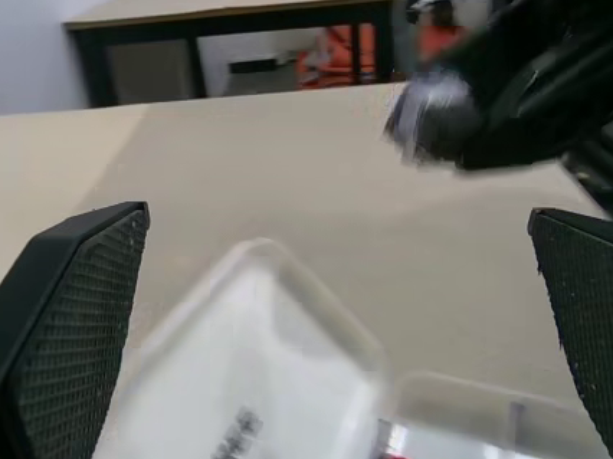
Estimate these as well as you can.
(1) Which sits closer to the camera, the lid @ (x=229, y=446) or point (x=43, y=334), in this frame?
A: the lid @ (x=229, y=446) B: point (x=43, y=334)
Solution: B
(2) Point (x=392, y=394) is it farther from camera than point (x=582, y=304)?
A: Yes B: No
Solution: A
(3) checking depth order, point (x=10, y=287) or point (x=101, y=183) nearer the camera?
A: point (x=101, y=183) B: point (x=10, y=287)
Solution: B
